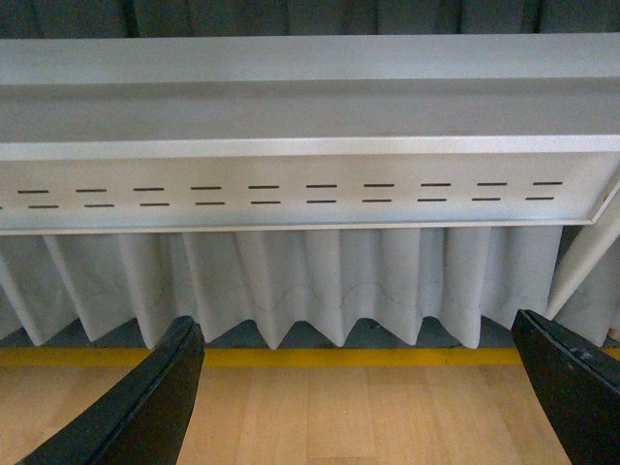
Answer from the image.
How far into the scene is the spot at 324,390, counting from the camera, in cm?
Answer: about 74.4 centimetres
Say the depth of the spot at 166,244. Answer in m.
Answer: about 0.781 metres
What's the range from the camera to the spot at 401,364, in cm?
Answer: about 78.5 centimetres
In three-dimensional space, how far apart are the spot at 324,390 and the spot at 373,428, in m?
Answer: about 0.114 metres
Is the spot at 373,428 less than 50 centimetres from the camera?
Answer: no
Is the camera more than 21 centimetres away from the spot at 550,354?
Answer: no
